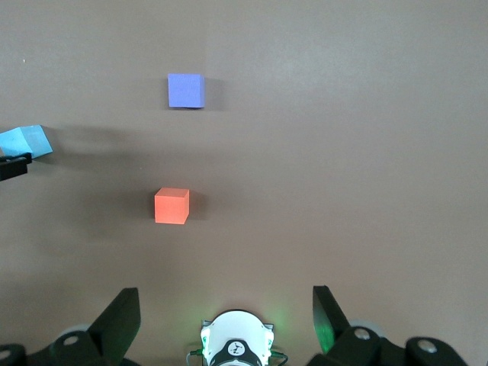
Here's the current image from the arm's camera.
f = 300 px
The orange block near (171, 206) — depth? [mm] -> Around 613 millimeters.
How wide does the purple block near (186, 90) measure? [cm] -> Around 6.8 centimeters.
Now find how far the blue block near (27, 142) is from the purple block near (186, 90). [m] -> Around 0.339 meters.
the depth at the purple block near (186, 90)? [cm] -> Around 55.0 centimeters.
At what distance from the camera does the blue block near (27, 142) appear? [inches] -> Around 22.9 inches.
